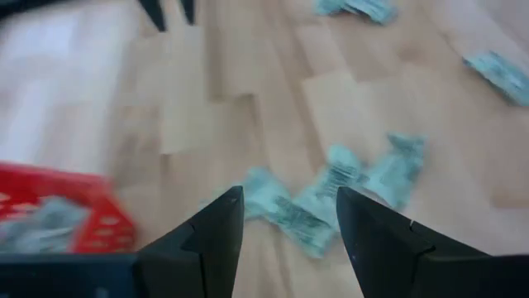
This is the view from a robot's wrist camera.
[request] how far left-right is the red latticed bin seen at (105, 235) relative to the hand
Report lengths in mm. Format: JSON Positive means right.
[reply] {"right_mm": -106}
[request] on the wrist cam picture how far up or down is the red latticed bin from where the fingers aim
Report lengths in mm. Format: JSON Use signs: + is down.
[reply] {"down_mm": 45}
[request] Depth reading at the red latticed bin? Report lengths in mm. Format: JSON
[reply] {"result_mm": 158}
